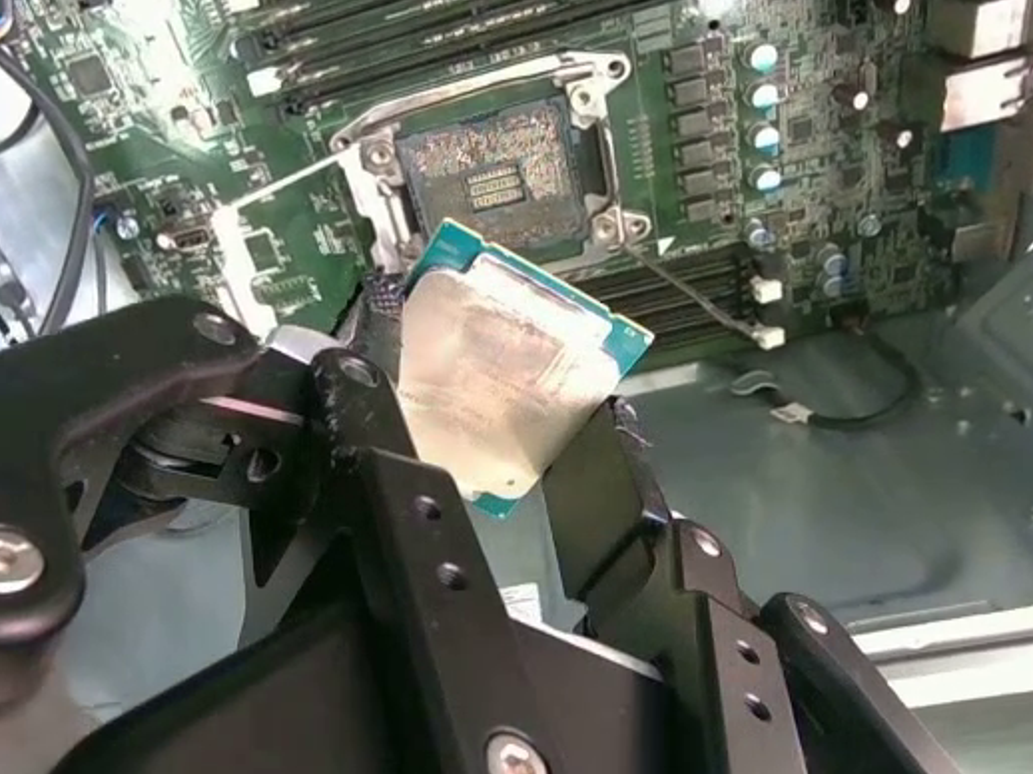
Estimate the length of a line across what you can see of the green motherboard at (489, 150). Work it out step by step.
True size ≈ 29.2 cm
Opposite edges: (92, 150), (934, 150)
Size in pixels = 934 − 92 = 842 px
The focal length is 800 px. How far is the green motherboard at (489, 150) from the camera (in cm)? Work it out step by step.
Depth = focal length × true size ÷ size in pixels = 800 × 29.2 ÷ 842 = 27.7 cm
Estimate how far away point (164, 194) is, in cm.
28.5
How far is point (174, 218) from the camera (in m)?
0.289
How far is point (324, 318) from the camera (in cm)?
31.3
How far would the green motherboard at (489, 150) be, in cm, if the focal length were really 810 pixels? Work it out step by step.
Depth = focal length × true size ÷ size in pixels = 810 × 29.2 ÷ 842 = 28.1 cm
